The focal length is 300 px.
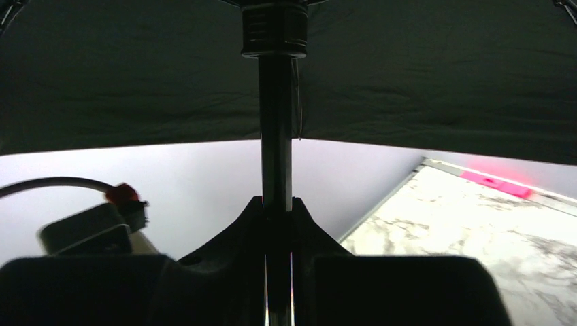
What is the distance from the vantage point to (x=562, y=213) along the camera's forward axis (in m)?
0.549

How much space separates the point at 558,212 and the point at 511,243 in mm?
105

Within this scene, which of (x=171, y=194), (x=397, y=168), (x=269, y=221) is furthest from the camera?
(x=397, y=168)

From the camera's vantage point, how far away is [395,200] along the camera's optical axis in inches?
32.68

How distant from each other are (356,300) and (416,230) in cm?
75.7

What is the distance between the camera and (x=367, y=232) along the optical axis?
0.800 meters

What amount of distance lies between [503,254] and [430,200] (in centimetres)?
22.1

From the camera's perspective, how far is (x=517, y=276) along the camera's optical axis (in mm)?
514

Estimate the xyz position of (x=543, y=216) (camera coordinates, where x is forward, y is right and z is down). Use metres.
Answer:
(0.566, 0.491, 0.100)

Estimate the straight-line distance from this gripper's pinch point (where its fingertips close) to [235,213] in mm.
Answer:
646

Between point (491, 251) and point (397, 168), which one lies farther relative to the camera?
point (397, 168)

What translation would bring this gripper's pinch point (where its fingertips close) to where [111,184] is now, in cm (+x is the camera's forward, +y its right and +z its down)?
(50.4, -39.2, 2.5)

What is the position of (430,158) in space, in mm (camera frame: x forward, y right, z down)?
(886, 422, -19)

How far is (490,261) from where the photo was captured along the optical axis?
559mm

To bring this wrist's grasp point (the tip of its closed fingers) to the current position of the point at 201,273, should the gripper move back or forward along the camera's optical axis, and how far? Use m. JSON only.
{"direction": "back", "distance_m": 0.106}

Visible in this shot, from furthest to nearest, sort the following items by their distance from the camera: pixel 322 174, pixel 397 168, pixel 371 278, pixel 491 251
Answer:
pixel 397 168, pixel 322 174, pixel 491 251, pixel 371 278

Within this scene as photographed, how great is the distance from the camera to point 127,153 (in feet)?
2.136

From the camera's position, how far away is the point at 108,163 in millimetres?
640

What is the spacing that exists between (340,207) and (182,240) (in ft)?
1.460

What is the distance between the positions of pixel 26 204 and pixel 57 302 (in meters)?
0.741

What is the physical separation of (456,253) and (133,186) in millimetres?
722

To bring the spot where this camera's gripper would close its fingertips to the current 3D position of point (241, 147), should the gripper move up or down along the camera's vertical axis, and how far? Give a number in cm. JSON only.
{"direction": "up", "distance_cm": 6.1}

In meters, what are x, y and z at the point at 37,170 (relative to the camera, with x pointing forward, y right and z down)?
(0.591, -0.511, 0.012)

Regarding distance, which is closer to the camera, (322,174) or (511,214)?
(511,214)

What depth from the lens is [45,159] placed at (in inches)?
23.32

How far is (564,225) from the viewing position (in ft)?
1.747

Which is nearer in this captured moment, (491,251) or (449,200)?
(491,251)
